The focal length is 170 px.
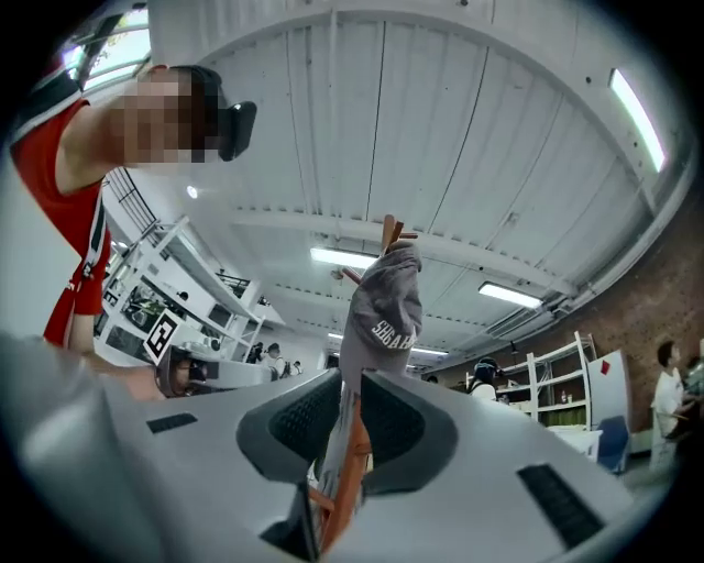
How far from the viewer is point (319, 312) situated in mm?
3901

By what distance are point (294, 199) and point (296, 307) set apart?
2.837m

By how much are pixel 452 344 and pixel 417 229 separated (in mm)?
3940

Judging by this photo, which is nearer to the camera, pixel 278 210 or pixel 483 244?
pixel 483 244

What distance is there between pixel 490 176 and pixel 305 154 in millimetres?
1675

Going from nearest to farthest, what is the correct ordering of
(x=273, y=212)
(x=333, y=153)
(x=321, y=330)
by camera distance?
(x=333, y=153)
(x=273, y=212)
(x=321, y=330)

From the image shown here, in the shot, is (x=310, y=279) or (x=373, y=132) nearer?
(x=373, y=132)

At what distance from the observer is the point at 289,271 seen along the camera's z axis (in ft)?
9.494

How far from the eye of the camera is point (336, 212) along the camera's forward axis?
5.748 ft

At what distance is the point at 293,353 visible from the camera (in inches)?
179.35

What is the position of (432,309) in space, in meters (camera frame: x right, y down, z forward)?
(1.485, 0.526, 2.894)

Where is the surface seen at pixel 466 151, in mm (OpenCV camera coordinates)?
(917, -1050, 974)

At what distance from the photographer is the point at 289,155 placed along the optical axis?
1.312 meters

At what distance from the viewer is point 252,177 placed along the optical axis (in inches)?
60.72

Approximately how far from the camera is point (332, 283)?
2.903 meters

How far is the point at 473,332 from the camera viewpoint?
305.0cm

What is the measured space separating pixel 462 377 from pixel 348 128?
5.933 meters

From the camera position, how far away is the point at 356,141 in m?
1.139

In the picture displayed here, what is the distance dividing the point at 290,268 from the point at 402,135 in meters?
2.516

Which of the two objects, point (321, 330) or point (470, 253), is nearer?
point (470, 253)

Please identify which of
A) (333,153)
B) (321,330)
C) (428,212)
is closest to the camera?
(333,153)

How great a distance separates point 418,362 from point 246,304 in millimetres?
4750

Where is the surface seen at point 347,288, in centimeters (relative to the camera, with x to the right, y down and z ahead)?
(-10.7, 13.1, 295.7)
